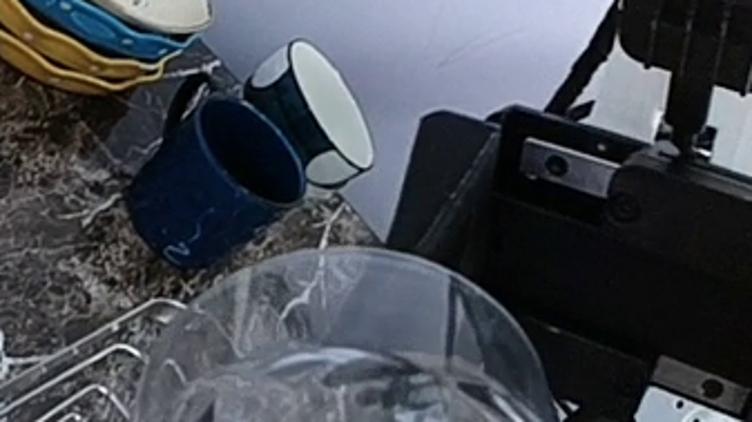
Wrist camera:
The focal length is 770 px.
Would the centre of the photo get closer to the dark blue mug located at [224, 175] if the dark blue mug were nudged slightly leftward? no
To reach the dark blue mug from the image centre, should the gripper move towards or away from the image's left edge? towards
